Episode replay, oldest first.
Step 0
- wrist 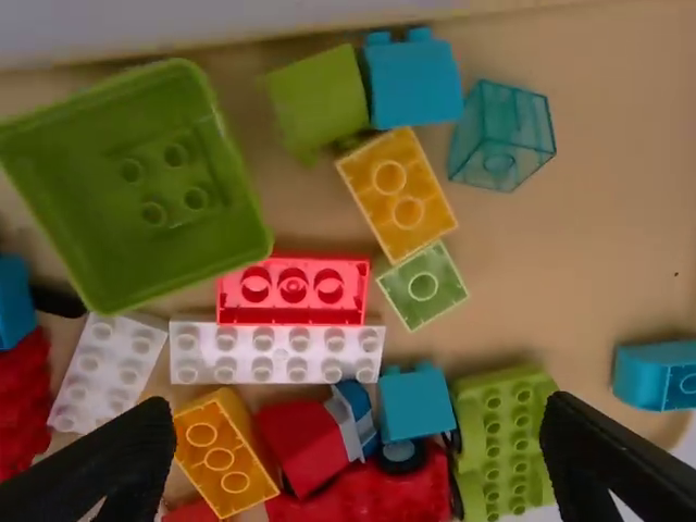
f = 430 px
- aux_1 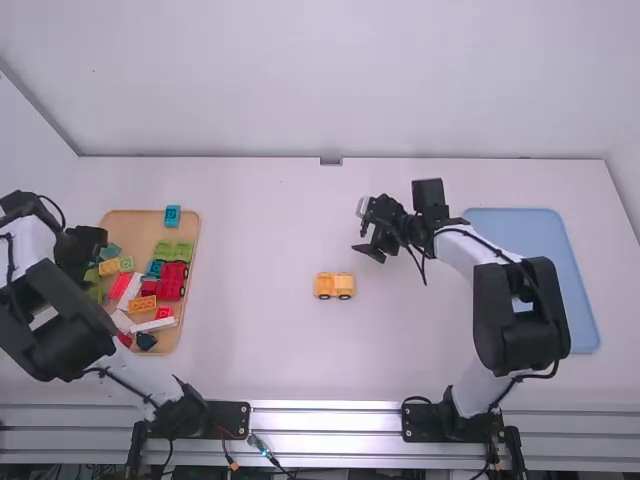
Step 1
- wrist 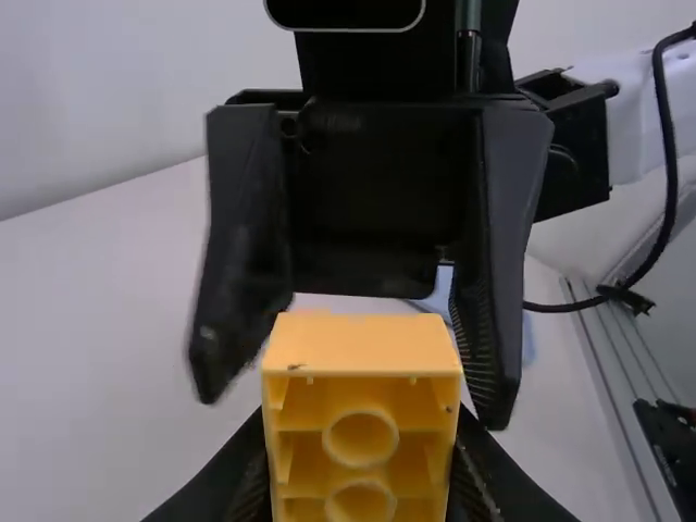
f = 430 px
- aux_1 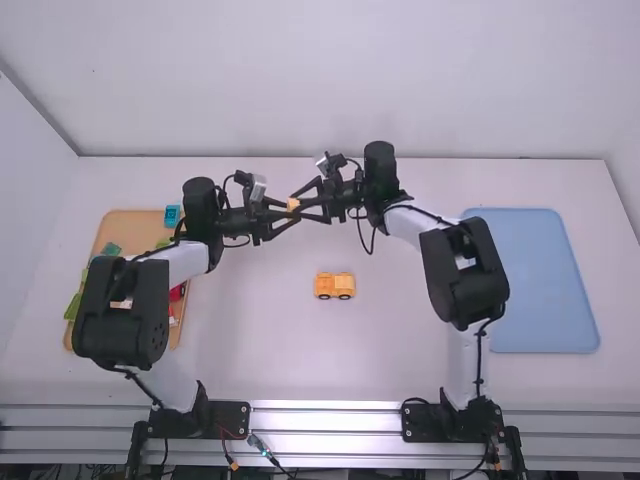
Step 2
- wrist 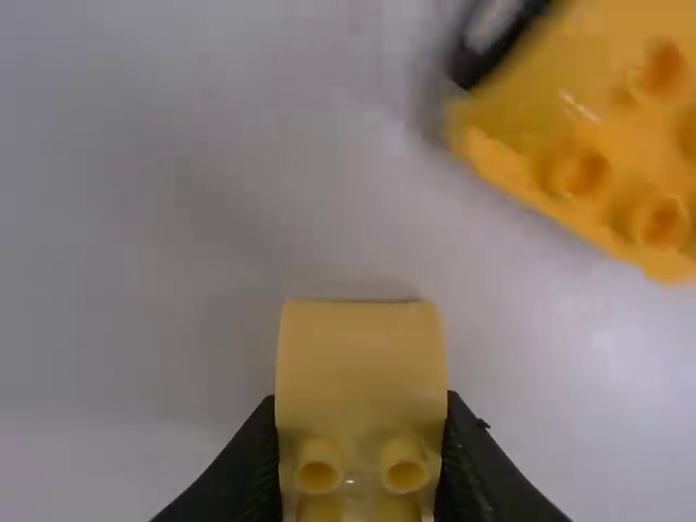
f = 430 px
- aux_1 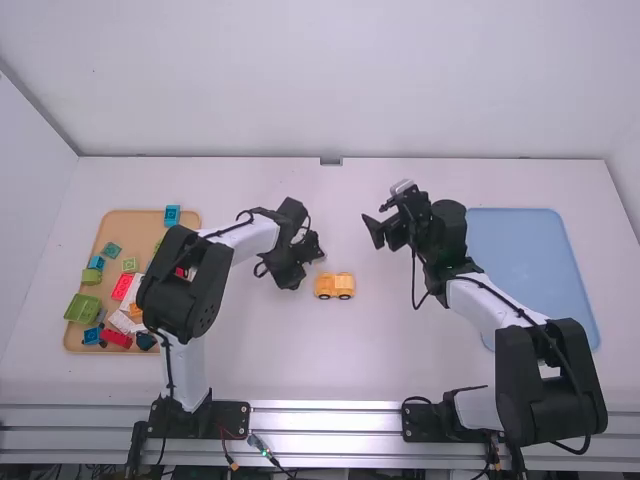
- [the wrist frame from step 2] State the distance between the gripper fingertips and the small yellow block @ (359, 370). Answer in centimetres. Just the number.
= 2.6
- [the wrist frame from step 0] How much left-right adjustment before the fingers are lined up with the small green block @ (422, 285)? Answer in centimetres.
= right: 2.8
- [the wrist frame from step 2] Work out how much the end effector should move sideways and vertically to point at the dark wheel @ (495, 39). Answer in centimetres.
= right: 2.0; up: 7.5
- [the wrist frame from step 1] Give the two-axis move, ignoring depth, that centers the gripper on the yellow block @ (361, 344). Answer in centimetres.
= right: 0.0; up: 2.7
